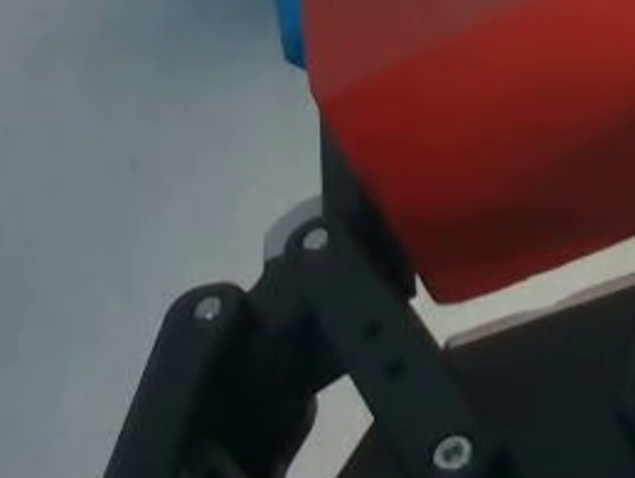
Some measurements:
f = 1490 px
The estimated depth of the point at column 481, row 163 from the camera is 20 cm.
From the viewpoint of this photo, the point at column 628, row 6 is 19 cm away.
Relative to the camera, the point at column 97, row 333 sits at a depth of 37 cm.
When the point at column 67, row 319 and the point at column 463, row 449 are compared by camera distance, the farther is the point at column 67, row 319.
